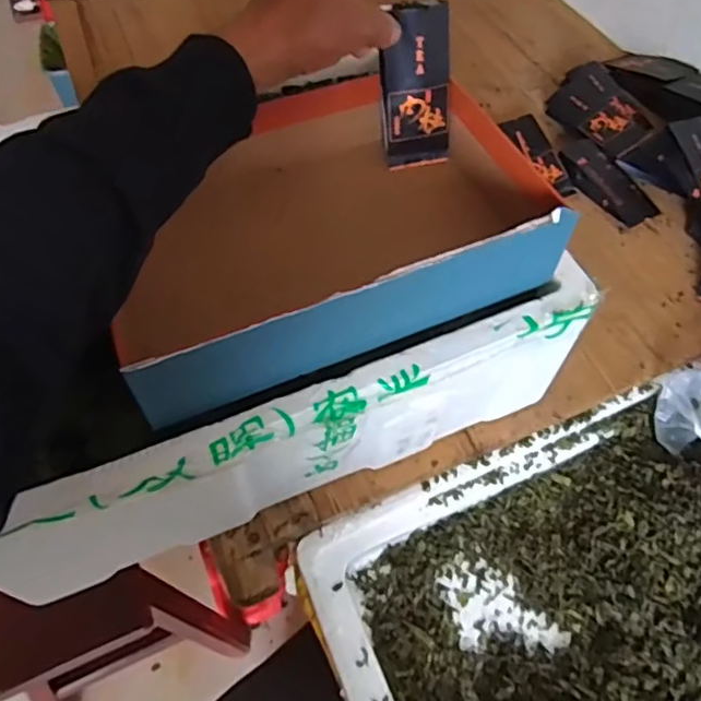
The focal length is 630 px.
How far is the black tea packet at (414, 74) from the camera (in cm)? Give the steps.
Edges: (414, 1), (414, 164)
True span ≈ 13.4 cm
Apparent span = 164 - 1 = 163 px
Distance = focal length · true span / apparent span = 630 · 13.4 / 163 = 51.8 cm
